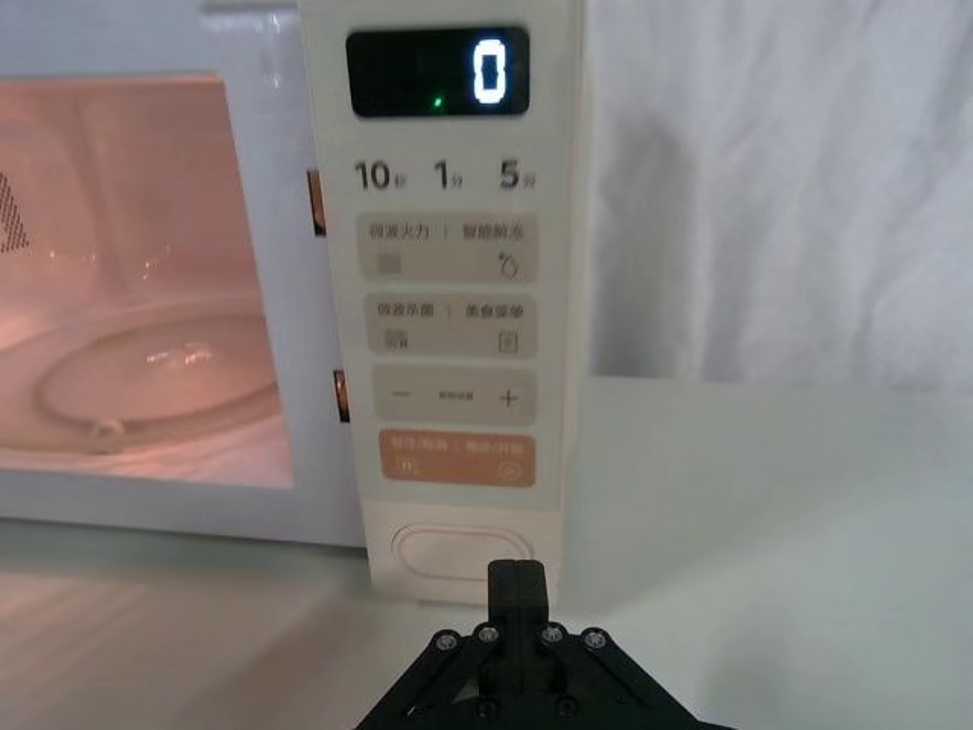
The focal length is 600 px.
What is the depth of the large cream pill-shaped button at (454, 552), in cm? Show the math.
True span ≈ 5.7 cm
Edges: (392, 549), (530, 557)
Span in pixels = √((530 − 392)² + (557 − 549)²) = 138 px
Distance from the camera = focal length × true span / span in pixels = 600 × 5.7 / 138 = 24.8 cm
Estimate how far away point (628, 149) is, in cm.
48.8
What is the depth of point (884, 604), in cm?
27.0
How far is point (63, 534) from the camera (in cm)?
31.5
